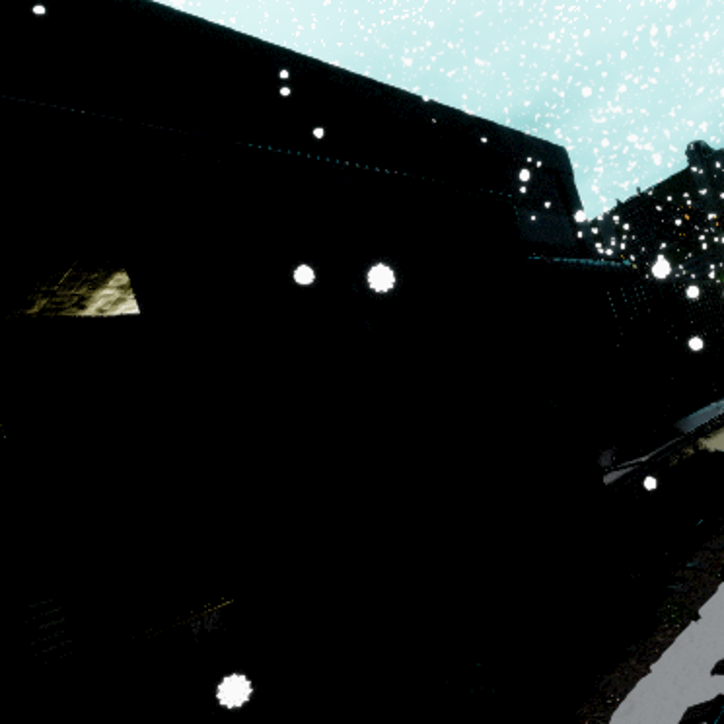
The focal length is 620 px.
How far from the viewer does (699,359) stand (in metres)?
11.0

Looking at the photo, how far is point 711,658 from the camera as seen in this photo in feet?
15.6

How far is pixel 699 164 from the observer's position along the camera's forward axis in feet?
124

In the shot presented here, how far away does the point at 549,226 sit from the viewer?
1937 cm

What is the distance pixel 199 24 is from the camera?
39.8 feet

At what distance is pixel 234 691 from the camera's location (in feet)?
5.90

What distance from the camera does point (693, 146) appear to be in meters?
38.4

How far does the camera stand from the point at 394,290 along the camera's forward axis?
5.36m
